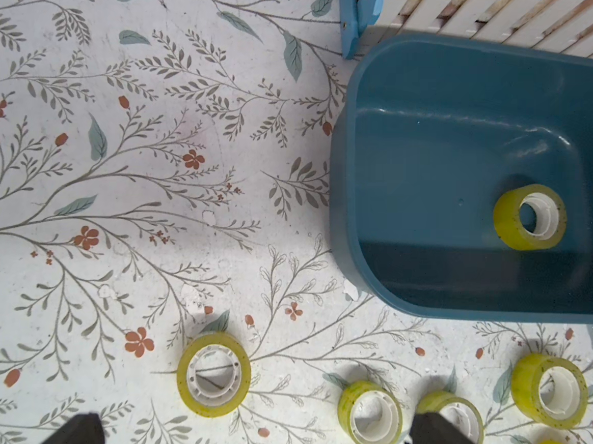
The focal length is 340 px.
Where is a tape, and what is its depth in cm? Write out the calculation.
Location: (535, 195)
Opposite edges: (493, 220), (566, 215)
Apparent size = sqrt((566 - 493)^2 + (220 - 215)^2) = 73 px
Physical size: about 5.6 cm
Distance = focal length * physical size / apparent size = 340 * 5.6 / 73 = 26.1 cm
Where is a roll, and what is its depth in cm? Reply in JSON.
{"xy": [559, 411], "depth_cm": 25.2}
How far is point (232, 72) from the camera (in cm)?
26.4
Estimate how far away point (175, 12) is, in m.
0.263
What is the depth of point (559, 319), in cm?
20.5
